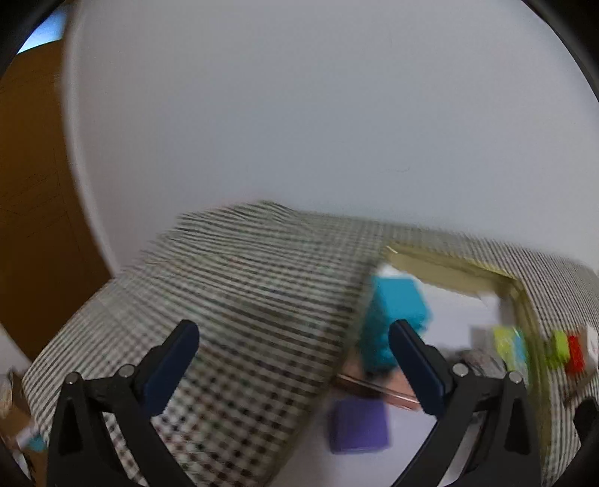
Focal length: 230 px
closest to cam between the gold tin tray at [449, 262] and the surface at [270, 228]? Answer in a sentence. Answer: Pretty sure it's the gold tin tray at [449, 262].
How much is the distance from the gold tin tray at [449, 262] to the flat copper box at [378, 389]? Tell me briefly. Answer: Roughly 15.7 cm.
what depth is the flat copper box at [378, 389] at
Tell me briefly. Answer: Roughly 12.3 cm from the viewpoint.
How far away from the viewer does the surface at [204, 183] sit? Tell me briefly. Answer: 46.2 cm, roughly.
